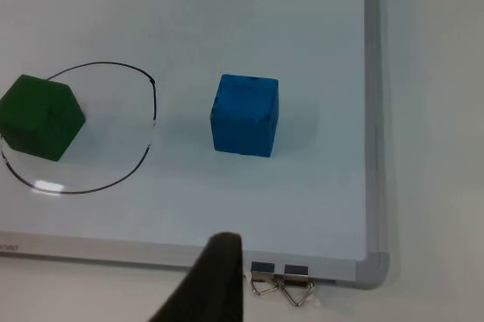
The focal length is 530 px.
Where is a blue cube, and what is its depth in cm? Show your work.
Position in the image: (245, 111)
Endpoints: (240, 153), (248, 77)
Size in the image = √((248 - 240)² + (153 - 77)²) = 76 px
Real size ≈ 6.6 cm
Depth = focal length · real size / size in the image = 530 · 6.6 / 76 = 46.0 cm
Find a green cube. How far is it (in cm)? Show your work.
Position in the image: (38, 115)
Endpoints: (14, 148), (65, 85)
Size in the image = √((65 - 14)² + (148 - 85)²) = 81 px
Real size ≈ 7.4 cm
Depth = focal length · real size / size in the image = 530 · 7.4 / 81 = 48.4 cm
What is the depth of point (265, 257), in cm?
40.0
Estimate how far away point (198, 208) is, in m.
0.434
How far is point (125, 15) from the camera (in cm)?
60.0
